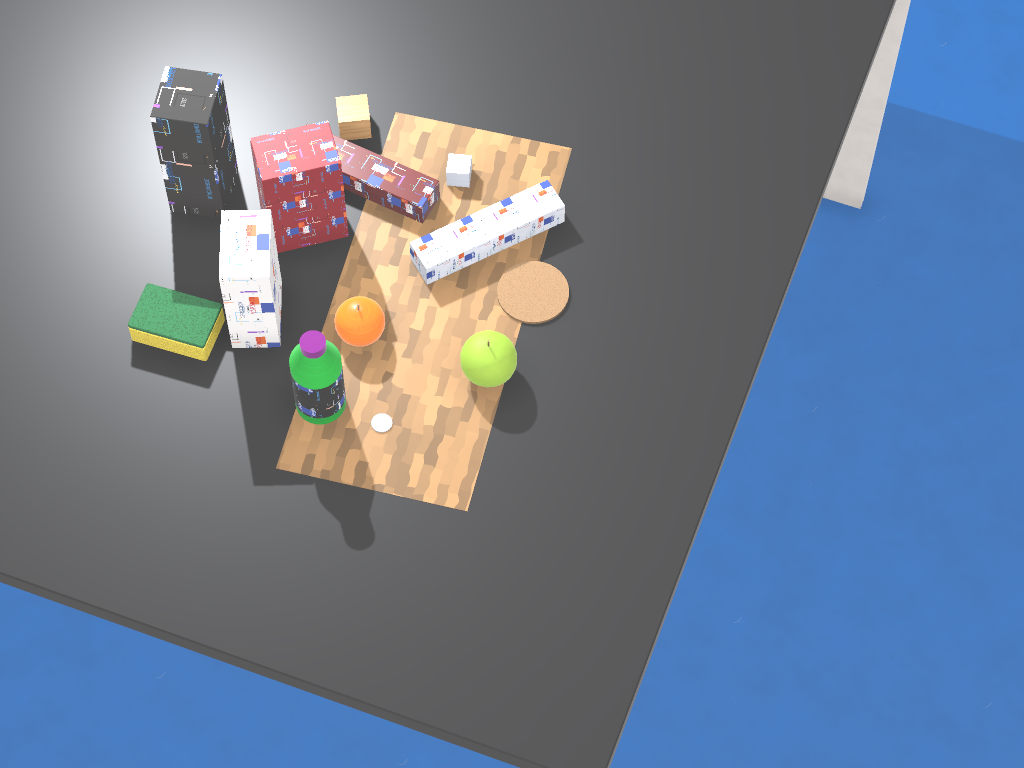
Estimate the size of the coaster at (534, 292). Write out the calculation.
True size ≈ 8.6 cm
Endpoints: (497, 292), (568, 292)
Size in pixels = 568 − 497 = 71 px
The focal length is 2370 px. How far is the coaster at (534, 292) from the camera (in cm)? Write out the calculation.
Distance from the camera = focal length × true size / size in pixels = 2370 × 8.6 / 71 = 287.1 cm
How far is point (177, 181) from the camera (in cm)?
288.5
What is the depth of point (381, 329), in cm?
282.6
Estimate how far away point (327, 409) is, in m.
2.771
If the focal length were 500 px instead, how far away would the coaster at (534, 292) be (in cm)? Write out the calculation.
Distance from the camera = focal length × true size / size in pixels = 500 × 8.6 / 71 = 60.6 cm
